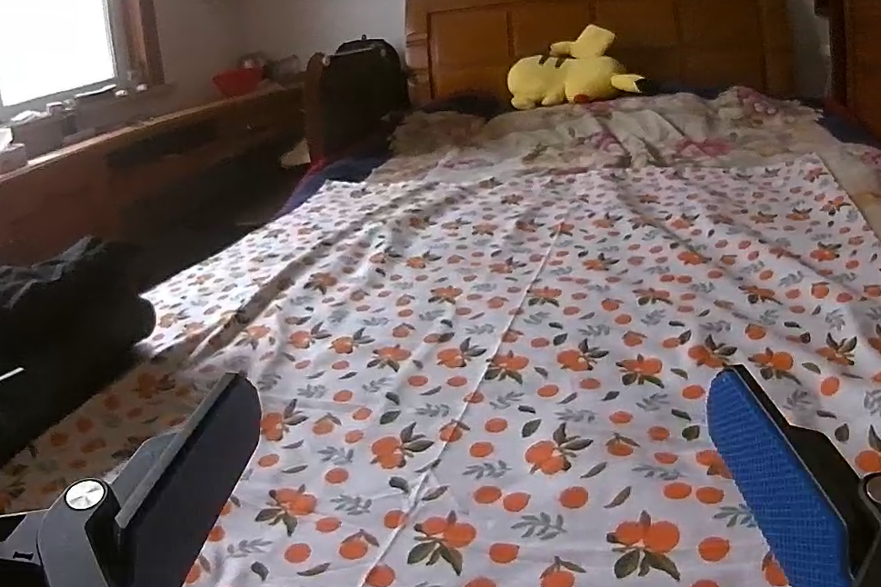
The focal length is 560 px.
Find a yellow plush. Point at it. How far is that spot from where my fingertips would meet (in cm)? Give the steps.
Where the fingertips would meet: at (491, 371), depth: about 12.9 cm
Yellow plush: at (578, 73), depth: about 184.3 cm
Forward = object depth - fingertip depth = 184.3 - 12.9 = 171.4 cm
Right of the fingertips: about 31.2 cm
Down from the fingertips: about -52.7 cm
Distance = sqrt(forward^2 + right^2 + down^2) = sqrt(171.4^2 + 31.2^2 + (-52.7)^2) = 182.0 cm
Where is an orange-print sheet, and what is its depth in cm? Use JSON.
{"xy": [487, 544], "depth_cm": 33.4}
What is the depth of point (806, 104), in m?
1.604
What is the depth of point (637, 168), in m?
1.256
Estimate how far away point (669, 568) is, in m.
0.281
